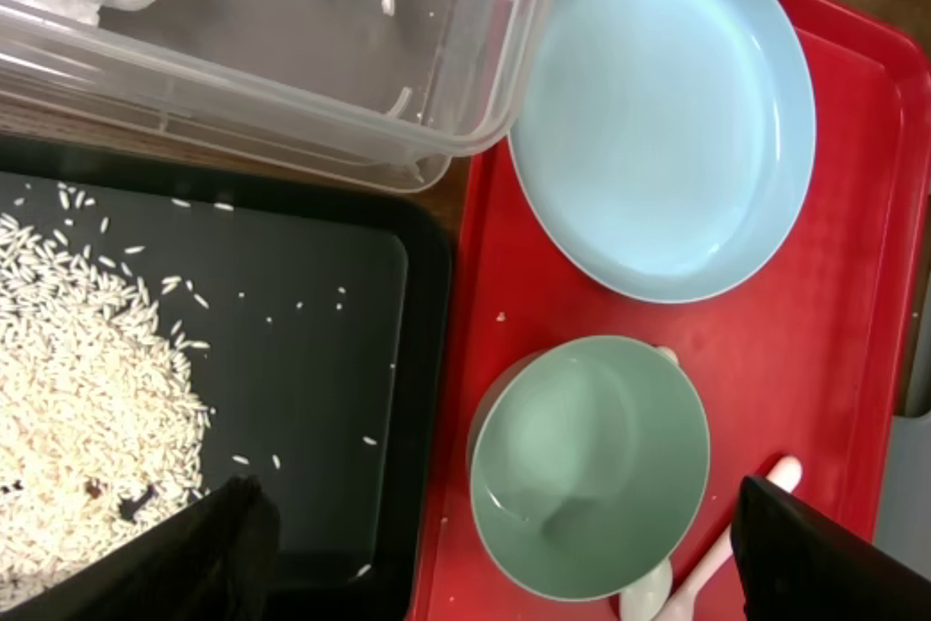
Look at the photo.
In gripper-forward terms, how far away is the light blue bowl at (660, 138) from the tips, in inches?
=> About 9.6in along the axis.
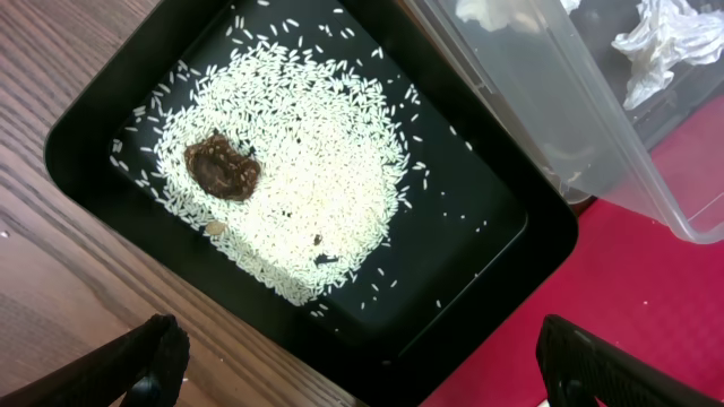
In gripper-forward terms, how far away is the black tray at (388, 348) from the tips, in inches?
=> About 5.3in along the axis.
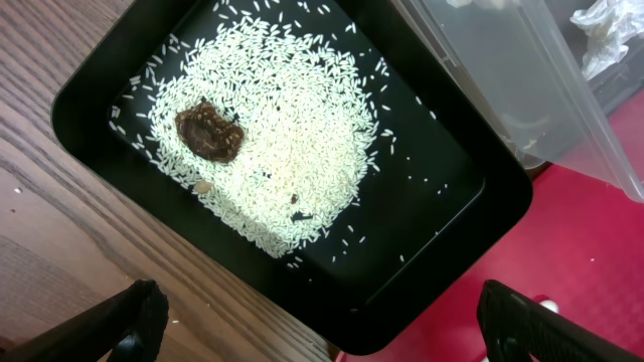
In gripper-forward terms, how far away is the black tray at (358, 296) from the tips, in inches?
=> About 5.5in along the axis.
